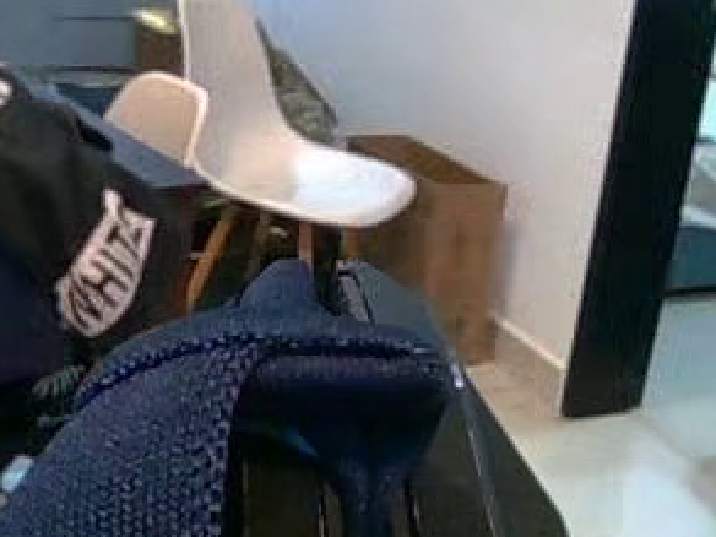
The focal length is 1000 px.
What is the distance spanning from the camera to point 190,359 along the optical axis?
0.242ft

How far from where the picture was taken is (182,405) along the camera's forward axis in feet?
0.232

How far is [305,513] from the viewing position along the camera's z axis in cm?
7.2

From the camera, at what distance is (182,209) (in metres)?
0.791

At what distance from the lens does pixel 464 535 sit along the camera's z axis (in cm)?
7.4

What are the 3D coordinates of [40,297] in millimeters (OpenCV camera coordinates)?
(-236, 22, 723)

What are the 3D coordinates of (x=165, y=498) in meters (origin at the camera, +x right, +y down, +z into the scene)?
(-0.013, 0.015, 0.067)

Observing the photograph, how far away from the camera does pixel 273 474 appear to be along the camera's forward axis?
74 mm

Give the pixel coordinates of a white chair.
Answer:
[273, 121]

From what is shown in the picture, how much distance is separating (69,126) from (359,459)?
751mm

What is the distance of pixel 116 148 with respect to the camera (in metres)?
0.838

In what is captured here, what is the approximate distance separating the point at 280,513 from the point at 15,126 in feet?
2.354

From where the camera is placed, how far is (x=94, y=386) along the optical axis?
0.080 m
